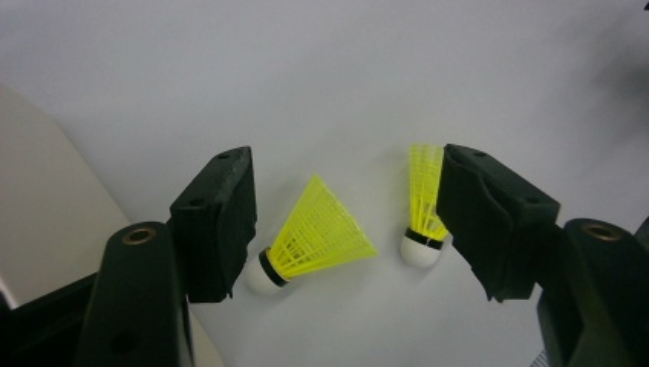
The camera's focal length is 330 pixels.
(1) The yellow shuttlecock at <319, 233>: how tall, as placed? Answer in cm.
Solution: About 5.0 centimetres.
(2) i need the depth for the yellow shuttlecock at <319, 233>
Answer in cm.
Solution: About 20.0 centimetres.
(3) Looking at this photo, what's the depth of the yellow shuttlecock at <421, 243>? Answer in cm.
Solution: About 22.3 centimetres.
